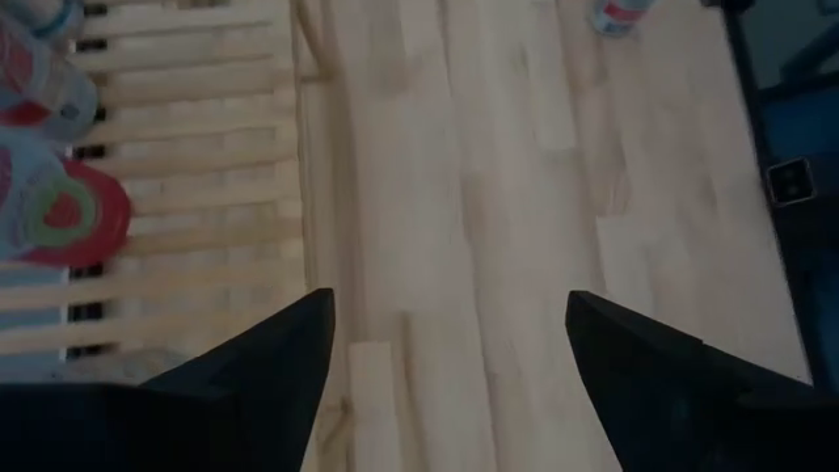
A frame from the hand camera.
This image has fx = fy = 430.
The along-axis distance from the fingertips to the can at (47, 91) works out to 17 cm.
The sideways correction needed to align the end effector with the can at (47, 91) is 23 cm to the left.
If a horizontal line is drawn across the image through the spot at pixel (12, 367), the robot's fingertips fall above it.
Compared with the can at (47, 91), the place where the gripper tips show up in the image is lower.
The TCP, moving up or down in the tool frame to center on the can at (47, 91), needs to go 5 cm up.
